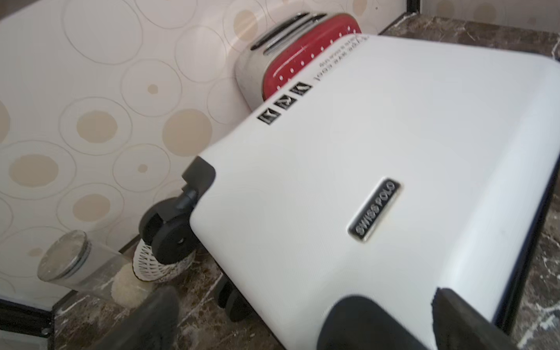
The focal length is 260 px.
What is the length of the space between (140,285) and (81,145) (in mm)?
252

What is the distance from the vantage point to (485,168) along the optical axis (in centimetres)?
16.9

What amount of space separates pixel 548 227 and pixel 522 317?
0.123 m

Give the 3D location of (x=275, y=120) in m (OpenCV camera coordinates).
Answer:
(-0.003, -0.058, 0.289)

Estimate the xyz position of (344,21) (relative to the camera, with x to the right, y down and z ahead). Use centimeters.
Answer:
(12.3, -27.3, 46.7)

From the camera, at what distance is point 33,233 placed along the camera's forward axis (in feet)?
1.724

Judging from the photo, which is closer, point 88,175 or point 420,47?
point 420,47

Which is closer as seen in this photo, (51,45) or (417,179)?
(417,179)

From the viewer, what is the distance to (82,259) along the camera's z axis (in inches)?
16.22

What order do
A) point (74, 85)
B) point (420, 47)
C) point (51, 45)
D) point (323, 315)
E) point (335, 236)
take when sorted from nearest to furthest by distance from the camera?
point (323, 315)
point (335, 236)
point (420, 47)
point (51, 45)
point (74, 85)

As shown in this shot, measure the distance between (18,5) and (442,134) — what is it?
0.543 meters

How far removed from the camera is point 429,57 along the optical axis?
0.256 meters

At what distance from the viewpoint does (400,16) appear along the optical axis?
0.766 m

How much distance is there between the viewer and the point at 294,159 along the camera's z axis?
0.802 ft

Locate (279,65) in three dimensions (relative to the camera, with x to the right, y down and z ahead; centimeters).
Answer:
(0.0, -18.2, 45.1)

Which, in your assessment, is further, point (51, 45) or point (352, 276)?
point (51, 45)

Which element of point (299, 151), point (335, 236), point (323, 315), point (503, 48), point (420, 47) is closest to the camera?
point (323, 315)

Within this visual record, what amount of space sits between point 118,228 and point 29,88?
29.6 centimetres

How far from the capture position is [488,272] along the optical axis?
0.149 m

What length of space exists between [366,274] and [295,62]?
0.381m

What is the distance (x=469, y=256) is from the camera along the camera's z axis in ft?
0.489

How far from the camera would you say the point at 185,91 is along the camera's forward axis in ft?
1.799

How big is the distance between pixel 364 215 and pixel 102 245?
0.434 meters
